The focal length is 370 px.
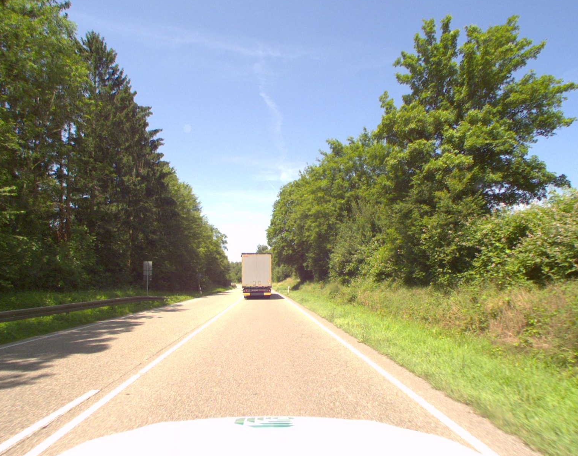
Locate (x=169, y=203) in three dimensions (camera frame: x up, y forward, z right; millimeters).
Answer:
(2500, 38519, -12711)

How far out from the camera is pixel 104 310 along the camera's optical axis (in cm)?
1604

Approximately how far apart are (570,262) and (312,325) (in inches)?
286

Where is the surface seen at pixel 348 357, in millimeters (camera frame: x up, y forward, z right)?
(-2608, 7332, 1179)

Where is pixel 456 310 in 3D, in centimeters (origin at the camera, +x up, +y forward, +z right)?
(-257, 1152, 508)

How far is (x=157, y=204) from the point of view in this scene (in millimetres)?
37863

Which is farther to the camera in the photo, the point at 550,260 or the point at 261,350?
the point at 550,260

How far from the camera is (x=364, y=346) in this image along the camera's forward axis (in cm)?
850

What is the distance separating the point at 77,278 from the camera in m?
21.9

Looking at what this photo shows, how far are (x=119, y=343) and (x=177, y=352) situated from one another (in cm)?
226

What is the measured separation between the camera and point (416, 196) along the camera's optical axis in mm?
17437

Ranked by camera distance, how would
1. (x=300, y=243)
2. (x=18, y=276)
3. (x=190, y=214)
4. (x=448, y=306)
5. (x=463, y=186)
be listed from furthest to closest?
1. (x=300, y=243)
2. (x=190, y=214)
3. (x=18, y=276)
4. (x=463, y=186)
5. (x=448, y=306)

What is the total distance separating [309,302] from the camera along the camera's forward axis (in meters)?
23.4

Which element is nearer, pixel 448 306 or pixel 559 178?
pixel 448 306

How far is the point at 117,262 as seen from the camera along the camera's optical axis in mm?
28601

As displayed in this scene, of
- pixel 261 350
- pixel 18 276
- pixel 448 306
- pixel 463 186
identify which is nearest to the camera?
pixel 261 350

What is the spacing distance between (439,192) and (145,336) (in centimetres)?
1138

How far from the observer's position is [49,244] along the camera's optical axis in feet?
72.7

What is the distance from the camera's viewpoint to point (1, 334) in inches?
370

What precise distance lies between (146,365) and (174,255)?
36357 mm

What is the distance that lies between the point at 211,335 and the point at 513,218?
10.4 m

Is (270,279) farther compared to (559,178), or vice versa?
(270,279)

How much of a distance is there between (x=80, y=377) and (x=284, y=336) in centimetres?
563
